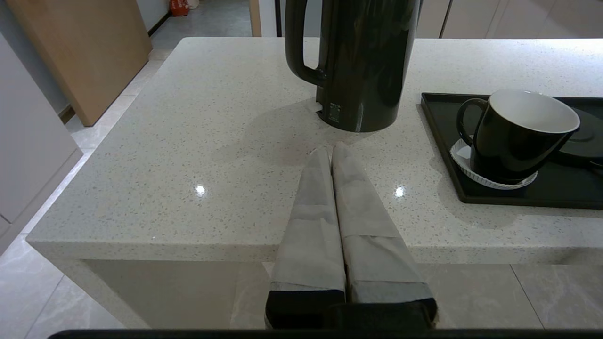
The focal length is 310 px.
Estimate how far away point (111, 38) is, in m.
2.253
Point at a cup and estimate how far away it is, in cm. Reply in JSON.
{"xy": [518, 132], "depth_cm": 32.7}
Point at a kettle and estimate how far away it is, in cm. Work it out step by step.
Position in the image: (362, 61)
Endpoints: (288, 66), (408, 66)
Span in the image = 408 - 288 = 120 px
Actual span ≈ 17.2 cm
Distance from the camera = focal length · actual span / span in the image = 310 · 17.2 / 120 = 44.4 cm
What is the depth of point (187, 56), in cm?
69.1
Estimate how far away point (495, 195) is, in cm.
38.2
